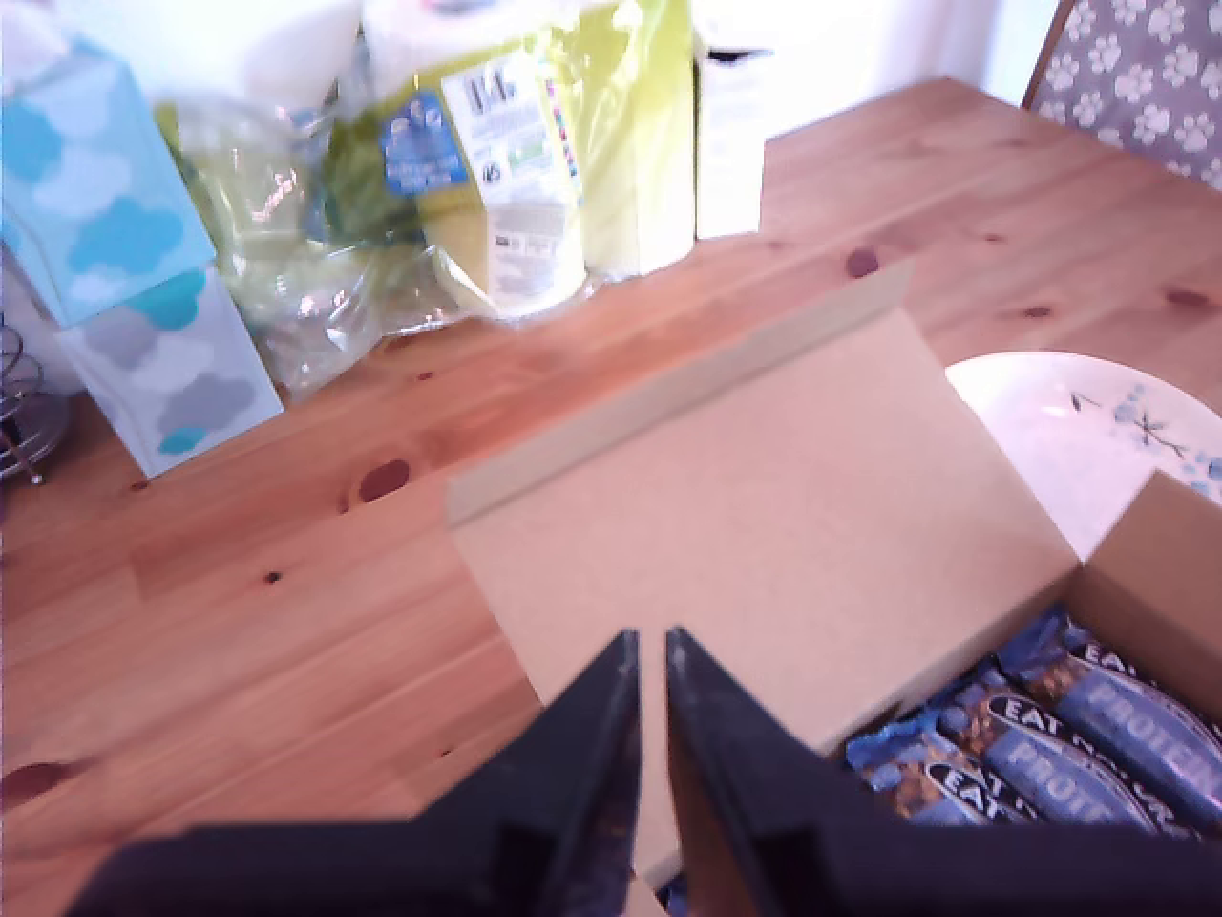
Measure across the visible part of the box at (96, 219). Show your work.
Real span ≈ 12.1 cm
Opposite edges: (32, 83), (133, 295)
Span in pixels = √((133 - 32)² + (295 - 83)²) = 235 px
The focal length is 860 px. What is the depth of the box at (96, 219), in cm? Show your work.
Distance = focal length × real span / span in pixels = 860 × 12.1 / 235 = 44.3 cm
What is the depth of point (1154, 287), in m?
0.638
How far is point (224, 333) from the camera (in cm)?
56.0
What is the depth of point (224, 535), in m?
0.540
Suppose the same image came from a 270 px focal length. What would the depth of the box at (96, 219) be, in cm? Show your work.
Distance = focal length × real span / span in pixels = 270 × 12.1 / 235 = 13.9 cm
